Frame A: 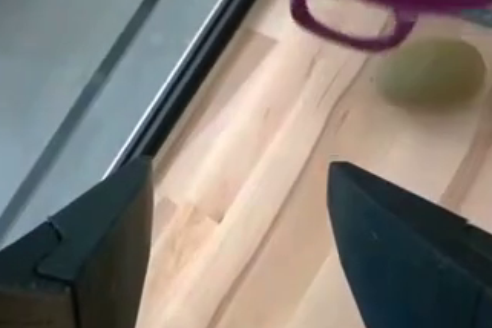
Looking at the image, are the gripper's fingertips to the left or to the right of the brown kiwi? left
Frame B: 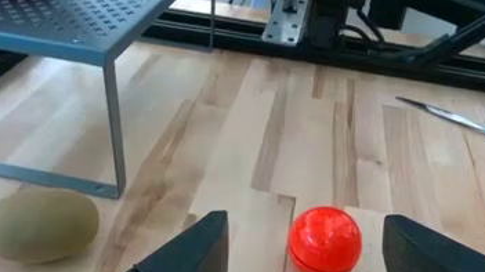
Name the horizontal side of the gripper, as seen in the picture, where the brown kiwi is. left
